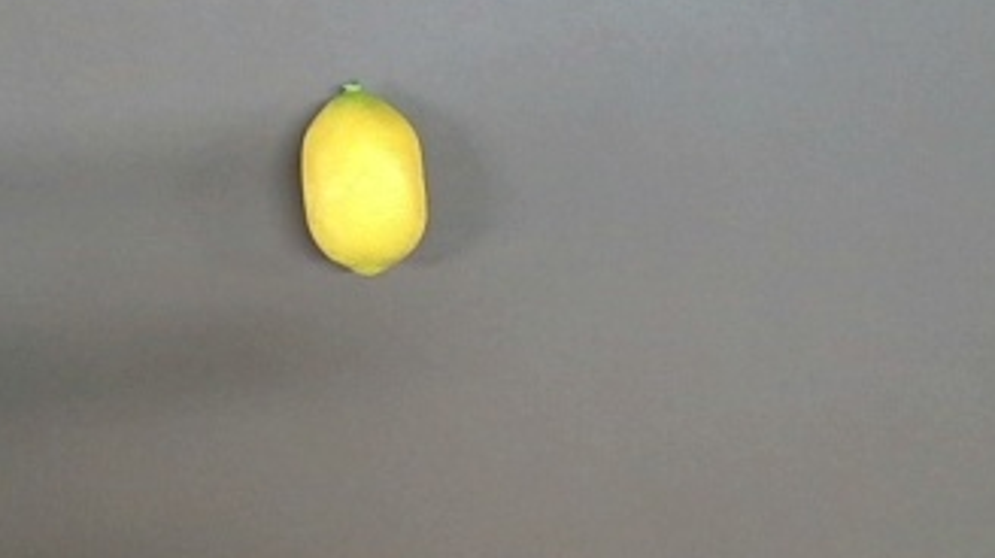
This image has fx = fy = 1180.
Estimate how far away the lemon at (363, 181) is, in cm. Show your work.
Real size ~ 9.2 cm
Endpoints: (354, 83), (373, 273)
Size in pixels = sqrt((373 - 354)**2 + (273 - 83)**2) = 191 px
Depth = focal length * real size / size in pixels = 1180 * 9.2 / 191 = 56.8 cm
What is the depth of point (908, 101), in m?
0.599
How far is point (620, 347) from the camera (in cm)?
62.0
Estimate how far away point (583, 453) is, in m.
0.629
